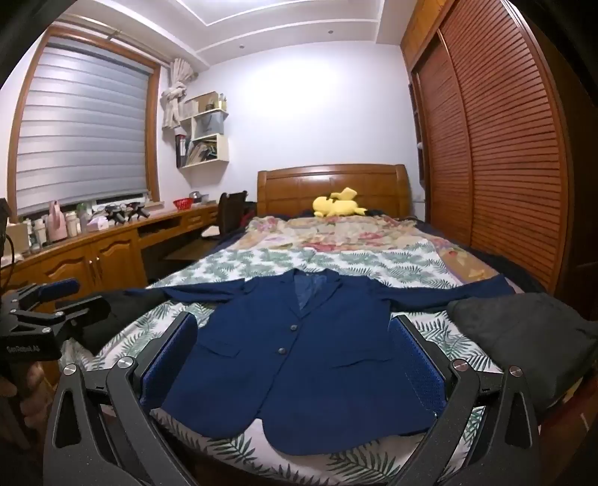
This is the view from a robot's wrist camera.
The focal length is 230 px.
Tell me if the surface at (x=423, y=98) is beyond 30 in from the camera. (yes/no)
Yes.
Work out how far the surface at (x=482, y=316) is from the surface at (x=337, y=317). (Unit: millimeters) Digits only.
361
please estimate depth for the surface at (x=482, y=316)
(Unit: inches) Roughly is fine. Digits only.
14
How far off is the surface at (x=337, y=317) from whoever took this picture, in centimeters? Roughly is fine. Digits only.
56
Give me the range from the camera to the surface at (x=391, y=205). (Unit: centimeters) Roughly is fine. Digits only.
199
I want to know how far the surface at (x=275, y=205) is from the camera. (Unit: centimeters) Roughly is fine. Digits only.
221
